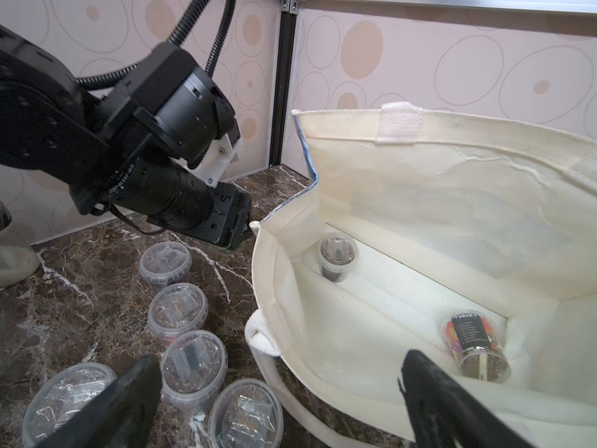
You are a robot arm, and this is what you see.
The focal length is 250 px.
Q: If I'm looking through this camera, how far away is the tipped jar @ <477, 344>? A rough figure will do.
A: Roughly 0.34 metres from the viewpoint.
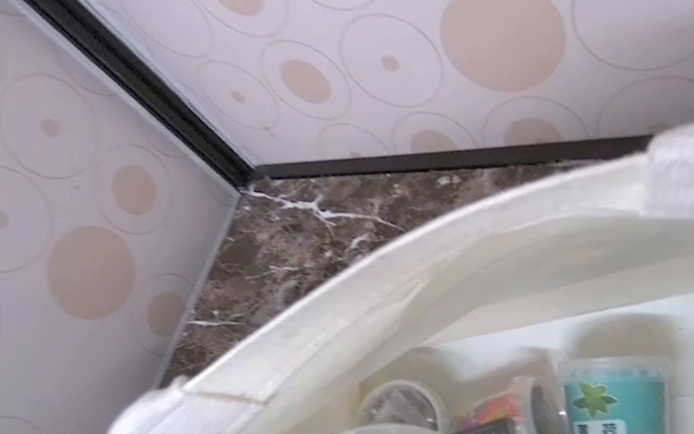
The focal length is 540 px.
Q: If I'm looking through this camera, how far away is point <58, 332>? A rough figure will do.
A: Roughly 0.62 metres from the viewpoint.
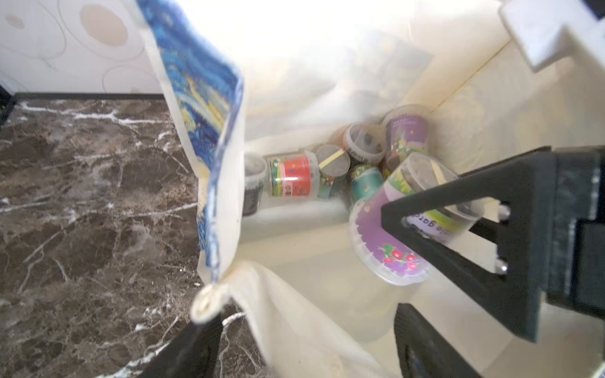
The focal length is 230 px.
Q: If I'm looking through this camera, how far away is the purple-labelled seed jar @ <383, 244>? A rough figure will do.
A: Roughly 0.15 metres from the viewpoint.
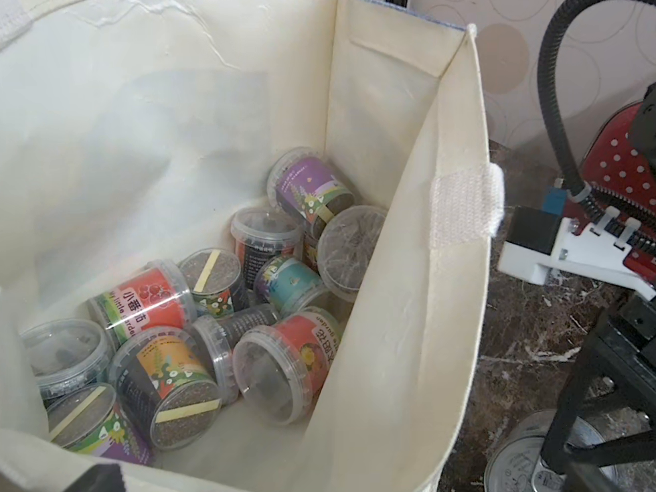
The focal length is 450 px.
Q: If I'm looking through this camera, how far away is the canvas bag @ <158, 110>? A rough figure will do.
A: Roughly 0.36 metres from the viewpoint.
